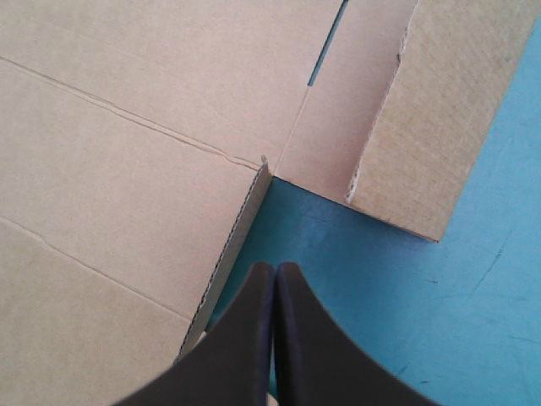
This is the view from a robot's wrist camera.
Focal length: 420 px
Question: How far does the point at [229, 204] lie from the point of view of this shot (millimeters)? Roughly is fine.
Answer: Close to 262 millimeters.

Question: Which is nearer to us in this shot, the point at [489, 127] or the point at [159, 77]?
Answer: The point at [489, 127] is nearer.

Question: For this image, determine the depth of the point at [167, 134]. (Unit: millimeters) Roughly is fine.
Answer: 276 millimeters from the camera.

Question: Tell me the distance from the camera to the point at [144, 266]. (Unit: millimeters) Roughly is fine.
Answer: Estimated at 269 millimeters.

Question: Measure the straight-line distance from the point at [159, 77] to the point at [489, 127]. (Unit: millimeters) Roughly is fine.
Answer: Approximately 206 millimeters.

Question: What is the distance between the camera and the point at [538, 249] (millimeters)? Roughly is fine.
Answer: The camera is 228 millimeters from the point at [538, 249].

